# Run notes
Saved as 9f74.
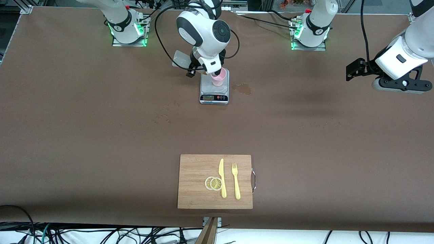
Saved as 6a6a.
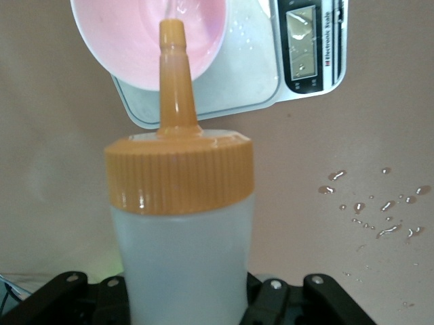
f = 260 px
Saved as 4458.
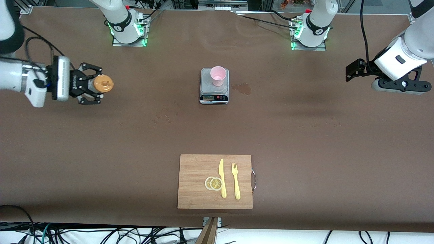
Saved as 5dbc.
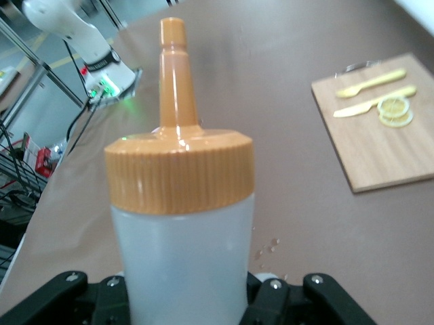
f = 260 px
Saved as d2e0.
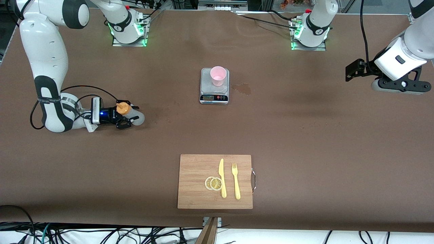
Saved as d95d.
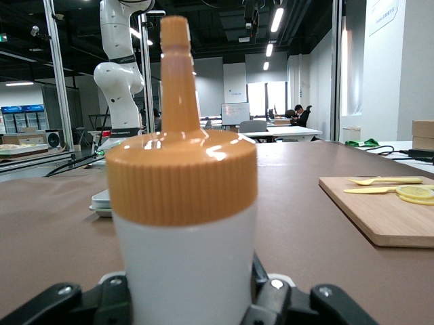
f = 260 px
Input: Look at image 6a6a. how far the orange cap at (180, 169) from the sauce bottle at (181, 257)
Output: 26 millimeters
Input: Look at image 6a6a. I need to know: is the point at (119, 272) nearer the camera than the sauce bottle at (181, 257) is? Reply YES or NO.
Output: NO
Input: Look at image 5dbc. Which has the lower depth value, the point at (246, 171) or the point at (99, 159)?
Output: The point at (246, 171)
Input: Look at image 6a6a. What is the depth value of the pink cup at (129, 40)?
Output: 161 millimeters
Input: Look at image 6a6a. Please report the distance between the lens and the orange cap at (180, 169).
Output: 72 millimeters
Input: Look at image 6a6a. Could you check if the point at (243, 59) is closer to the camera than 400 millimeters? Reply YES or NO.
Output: YES
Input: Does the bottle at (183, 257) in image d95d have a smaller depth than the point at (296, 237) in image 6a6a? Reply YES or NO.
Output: YES
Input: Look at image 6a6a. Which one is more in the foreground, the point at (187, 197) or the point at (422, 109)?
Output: The point at (187, 197)
